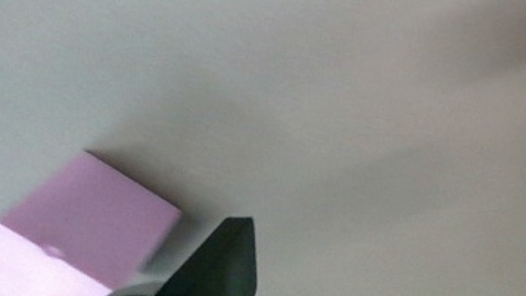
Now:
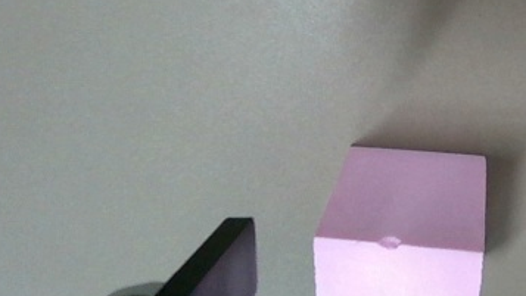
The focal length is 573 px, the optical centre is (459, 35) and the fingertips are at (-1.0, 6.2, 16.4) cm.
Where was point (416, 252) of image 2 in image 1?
[66, 269]
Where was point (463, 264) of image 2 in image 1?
[93, 292]
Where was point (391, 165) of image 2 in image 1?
[103, 184]
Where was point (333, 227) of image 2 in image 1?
[18, 219]
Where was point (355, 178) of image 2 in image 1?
[67, 182]
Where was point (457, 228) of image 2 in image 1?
[109, 263]
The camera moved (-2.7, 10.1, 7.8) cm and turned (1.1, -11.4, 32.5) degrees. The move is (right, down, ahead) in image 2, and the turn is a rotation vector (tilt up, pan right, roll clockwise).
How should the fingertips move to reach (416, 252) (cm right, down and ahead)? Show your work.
In image 1: (66, 269)
Lens distortion: small
With the camera's turn undone = (66, 269) rotated by (-1.1, 11.4, -32.5) degrees = (376, 395)
Parallax in y = 395 - 252 = 143 px
Pixels from centre = 395 - 35 = 360 px
Depth = (focal length · move down - pixels from centre · move ahead) / parallax = (573 · 10.1 - 360 · 7.8) / 143 = (5787.3 - 2808) / 143 = 2979.3 / 143 = 20.8 cm
Right of the camera = (x - centre x) · depth / focal length = (416 - 459) · 20.8 / 573 = -1.6 cm
Down from the camera = (y - centre y) · depth / focal length = (252 - 35) · 20.8 / 573 = 7.9 cm
Offset = (right, down, depth) - fingertips = (-1.6, 7.9, 20.8) - (-1.0, 6.2, 16.4) = (-0.6, 1.7, 4.4) cm
Between the fingers? no
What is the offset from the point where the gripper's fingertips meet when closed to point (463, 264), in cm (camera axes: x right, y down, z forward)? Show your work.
In image 1: (93, 292)
Lens distortion: small
With the camera's turn undone = (93, 292) rotated by (-1.1, 11.4, -32.5) degrees = (407, 403)
Parallax in y = 403 - 264 = 139 px
Pixels from centre = 403 - 35 = 368 px
Depth = (focal length · move down - pixels from centre · move ahead) / parallax = (573 · 10.1 - 368 · 7.8) / 139 = (5787.3 - 2870.4) / 139 = 2916.9 / 139 = 21.0 cm
Right of the camera = (x - centre x) · depth / focal length = (463 - 459) · 21.0 / 573 = 0.1 cm
Down from the camera = (y - centre y) · depth / focal length = (264 - 35) · 21.0 / 573 = 8.4 cm
Offset = (right, down, depth) - fingertips = (0.1, 8.4, 21.0) - (-1.0, 6.2, 16.4) = (1.1, 2.2, 4.6) cm
Between the fingers? no
